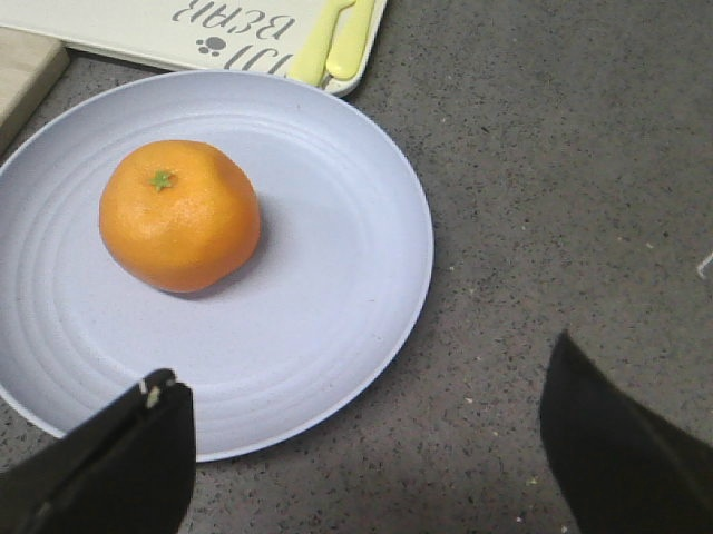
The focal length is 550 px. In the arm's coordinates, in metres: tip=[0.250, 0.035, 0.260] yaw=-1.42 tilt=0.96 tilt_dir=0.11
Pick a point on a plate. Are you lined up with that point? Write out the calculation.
Plate: at (273, 347)
Spot straight below the gripper: (348, 519)
Error right in the image ≈ -0.037 m
Error up in the image ≈ 0.077 m
Image right, in the arm's axes = (cos(yaw), sin(yaw)) = (cos(-1.42), sin(-1.42)) = (0.150, -0.989)
Image up, in the arm's axes = (-sin(yaw), cos(yaw)) = (0.989, 0.150)
Move = error right × image right + error up × image up = -0.037 × (0.150, -0.989) + 0.077 × (0.989, 0.150) = (0.071, 0.048) m
New position = tip + move = (0.250, 0.035) + (0.071, 0.048) = (0.321, 0.083) m
Distance to move = √(0.071² + 0.048²) = 0.086 m
Lined up (within 0.02 m)? 0.086 ≥ 0.02, so no
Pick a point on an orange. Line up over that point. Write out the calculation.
Orange: at (179, 211)
Spot straight below the gripper: (348, 519)
Error right in the image ≈ -0.076 m
Error up in the image ≈ 0.114 m
Image right, in the arm's axes = (cos(yaw), sin(yaw)) = (cos(-1.42), sin(-1.42)) = (0.150, -0.989)
Image up, in the arm's axes = (-sin(yaw), cos(yaw)) = (0.989, 0.150)
Move = error right × image right + error up × image up = -0.076 × (0.150, -0.989) + 0.114 × (0.989, 0.150) = (0.101, 0.092) m
New position = tip + move = (0.250, 0.035) + (0.101, 0.092) = (0.351, 0.127) m
Distance to move = √(0.101² + 0.092²) = 0.137 m
Already lined up (within 0.02 m)? 0.137 ≥ 0.02, so no
